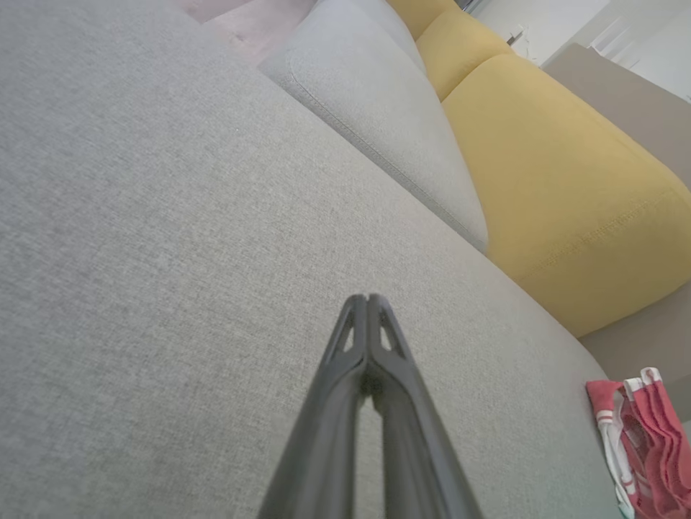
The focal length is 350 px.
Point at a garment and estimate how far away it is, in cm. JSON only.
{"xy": [646, 447], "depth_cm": 38.8}
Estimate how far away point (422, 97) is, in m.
1.007
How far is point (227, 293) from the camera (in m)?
0.181
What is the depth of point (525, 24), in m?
1.983
